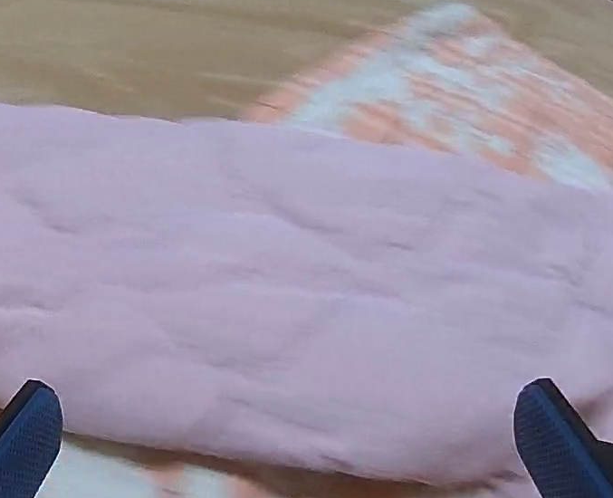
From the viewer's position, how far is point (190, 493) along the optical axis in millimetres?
179

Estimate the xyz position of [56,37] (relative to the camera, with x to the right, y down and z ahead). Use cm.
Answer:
(-18.2, -15.5, 35.8)

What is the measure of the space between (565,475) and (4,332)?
0.186m

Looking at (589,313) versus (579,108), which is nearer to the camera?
(589,313)

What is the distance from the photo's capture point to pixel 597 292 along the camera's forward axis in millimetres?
252

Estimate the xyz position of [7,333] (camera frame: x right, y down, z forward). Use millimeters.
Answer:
(-110, 32, 184)

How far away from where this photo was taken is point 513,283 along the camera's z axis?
237 mm

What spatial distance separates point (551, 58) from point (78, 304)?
0.512m

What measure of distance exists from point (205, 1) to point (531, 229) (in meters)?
0.324

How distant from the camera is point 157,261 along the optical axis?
21.0 centimetres

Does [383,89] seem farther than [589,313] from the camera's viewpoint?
Yes

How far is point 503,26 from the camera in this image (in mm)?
531

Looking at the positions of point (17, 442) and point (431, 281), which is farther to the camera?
point (431, 281)

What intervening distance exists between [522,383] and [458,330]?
0.033 m

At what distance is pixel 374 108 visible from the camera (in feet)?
1.185

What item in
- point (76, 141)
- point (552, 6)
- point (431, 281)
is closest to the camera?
point (431, 281)

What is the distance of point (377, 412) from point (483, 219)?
121 millimetres

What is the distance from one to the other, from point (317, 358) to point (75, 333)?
0.287 ft

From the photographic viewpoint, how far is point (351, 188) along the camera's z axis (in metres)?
0.258

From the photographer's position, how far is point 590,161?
0.385 meters

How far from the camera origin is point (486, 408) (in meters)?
0.190

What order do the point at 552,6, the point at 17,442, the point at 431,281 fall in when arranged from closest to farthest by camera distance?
the point at 17,442, the point at 431,281, the point at 552,6

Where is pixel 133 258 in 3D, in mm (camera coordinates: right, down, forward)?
(-67, 4, 210)
